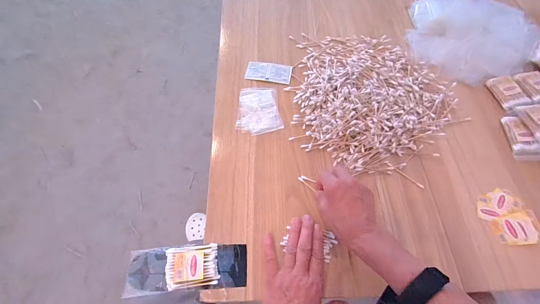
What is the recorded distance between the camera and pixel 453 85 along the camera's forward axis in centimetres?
53.0

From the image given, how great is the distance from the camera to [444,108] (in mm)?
526

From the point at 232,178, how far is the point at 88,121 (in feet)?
3.242

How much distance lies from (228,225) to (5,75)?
150.0 cm

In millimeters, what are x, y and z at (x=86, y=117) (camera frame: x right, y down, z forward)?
(-794, -150, 1136)

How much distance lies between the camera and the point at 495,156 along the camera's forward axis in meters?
0.487

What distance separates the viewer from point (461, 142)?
0.503 meters

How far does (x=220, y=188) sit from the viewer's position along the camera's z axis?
0.458m

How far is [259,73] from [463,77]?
441 millimetres

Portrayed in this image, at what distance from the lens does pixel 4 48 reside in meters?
1.352

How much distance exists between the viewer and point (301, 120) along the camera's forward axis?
517 millimetres

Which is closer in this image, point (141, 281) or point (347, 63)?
point (141, 281)

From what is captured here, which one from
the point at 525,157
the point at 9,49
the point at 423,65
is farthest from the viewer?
the point at 9,49

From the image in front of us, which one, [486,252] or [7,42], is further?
[7,42]

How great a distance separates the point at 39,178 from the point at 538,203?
55.99 inches

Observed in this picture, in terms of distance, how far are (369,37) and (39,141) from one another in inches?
49.83

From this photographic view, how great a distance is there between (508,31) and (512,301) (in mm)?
587

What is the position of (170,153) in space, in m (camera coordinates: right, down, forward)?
(-0.402, 0.004, 1.058)

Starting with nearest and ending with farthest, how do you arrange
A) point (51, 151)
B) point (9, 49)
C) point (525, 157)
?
1. point (525, 157)
2. point (51, 151)
3. point (9, 49)

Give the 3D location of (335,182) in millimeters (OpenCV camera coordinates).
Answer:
(94, 44, 374)

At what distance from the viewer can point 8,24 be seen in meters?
1.434

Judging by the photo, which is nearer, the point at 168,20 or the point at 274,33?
the point at 274,33

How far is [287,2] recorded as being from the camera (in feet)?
2.287
